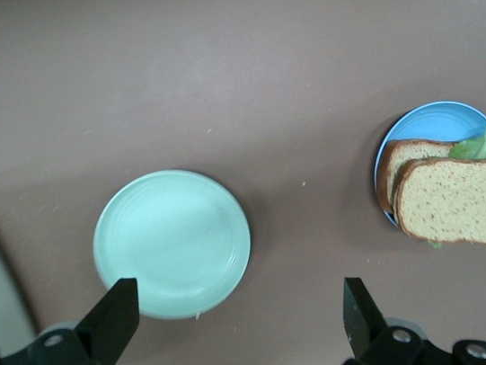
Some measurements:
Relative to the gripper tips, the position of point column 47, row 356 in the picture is lower.
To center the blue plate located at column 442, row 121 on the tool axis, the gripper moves 0.26 meters right and 0.08 meters up.
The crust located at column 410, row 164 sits 0.34 meters from the gripper's fingertips.
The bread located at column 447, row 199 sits 0.37 meters from the gripper's fingertips.
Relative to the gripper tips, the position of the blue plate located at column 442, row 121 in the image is higher.
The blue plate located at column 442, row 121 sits 0.44 meters from the gripper's fingertips.
